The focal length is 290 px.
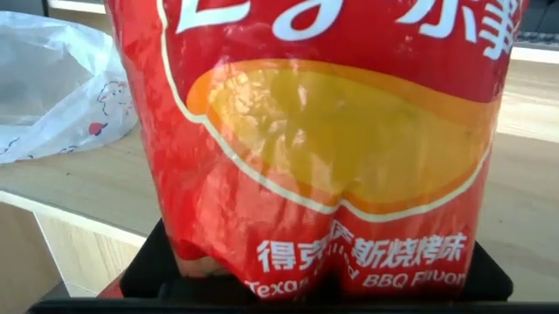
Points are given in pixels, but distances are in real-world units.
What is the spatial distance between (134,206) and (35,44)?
0.390 m

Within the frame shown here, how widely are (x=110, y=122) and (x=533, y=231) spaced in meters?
0.596

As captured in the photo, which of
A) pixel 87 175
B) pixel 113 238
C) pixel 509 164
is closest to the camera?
pixel 113 238

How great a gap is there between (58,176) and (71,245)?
90mm

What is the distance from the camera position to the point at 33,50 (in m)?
0.492

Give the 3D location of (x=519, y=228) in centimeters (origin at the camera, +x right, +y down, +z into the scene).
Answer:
(30.0, 8.8, 35.2)

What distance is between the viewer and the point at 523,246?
32.8cm

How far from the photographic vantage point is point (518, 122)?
1.697 feet

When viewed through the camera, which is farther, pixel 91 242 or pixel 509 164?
pixel 509 164

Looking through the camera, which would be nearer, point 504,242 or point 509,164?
point 504,242

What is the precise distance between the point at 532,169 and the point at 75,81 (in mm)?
831

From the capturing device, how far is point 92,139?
16.11 inches

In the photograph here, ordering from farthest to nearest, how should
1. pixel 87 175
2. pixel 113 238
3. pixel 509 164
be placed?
pixel 509 164, pixel 87 175, pixel 113 238

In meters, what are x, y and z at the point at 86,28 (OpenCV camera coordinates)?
(-0.338, -0.229, 0.495)

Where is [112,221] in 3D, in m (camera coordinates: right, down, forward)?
(-0.180, 0.068, 0.305)

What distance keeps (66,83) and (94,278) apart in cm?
39.4

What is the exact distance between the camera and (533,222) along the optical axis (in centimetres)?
36.1

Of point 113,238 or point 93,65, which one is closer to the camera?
point 113,238

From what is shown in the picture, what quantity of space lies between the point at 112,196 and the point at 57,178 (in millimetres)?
88

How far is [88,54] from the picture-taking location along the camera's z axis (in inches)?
19.96

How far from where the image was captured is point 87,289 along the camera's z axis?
39.8cm

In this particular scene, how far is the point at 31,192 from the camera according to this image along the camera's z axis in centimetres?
33.5

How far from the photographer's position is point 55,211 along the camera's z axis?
317 millimetres
